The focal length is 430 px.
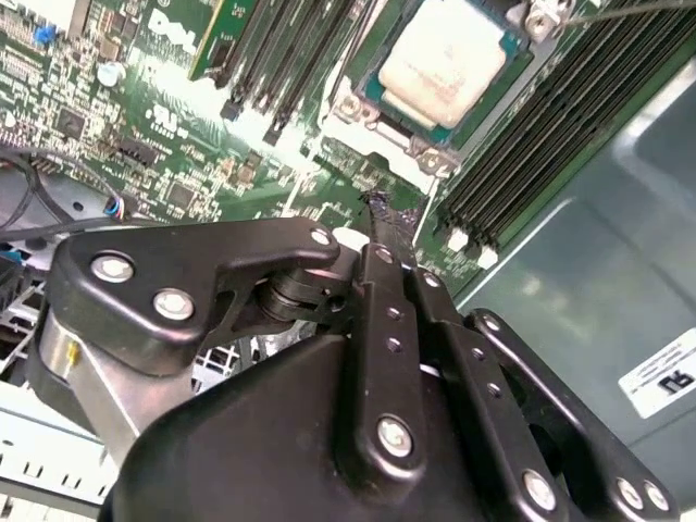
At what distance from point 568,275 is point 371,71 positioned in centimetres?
12.6

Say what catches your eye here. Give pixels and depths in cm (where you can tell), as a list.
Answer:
- thin wire lever [620,12]
- cpu [446,60]: 17.9 cm

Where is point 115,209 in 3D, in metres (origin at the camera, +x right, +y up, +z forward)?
(-0.111, 0.024, 0.206)

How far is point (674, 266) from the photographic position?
15.2 centimetres

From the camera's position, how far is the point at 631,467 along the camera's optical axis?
0.290ft

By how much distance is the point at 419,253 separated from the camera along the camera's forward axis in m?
0.243

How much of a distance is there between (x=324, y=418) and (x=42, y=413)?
193 millimetres

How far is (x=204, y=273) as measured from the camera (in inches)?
3.19

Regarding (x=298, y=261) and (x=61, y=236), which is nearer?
(x=298, y=261)

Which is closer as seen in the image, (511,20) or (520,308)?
(511,20)

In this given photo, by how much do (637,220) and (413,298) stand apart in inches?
4.58

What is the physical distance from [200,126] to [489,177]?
14.2 cm

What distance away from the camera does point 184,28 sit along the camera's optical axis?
0.180 m

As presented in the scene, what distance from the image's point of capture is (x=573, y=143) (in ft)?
0.667

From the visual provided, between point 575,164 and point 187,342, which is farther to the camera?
point 575,164

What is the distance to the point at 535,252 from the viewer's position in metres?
0.218

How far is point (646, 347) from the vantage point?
0.147 meters

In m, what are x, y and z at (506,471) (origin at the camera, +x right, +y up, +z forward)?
(0.025, -0.033, 0.066)
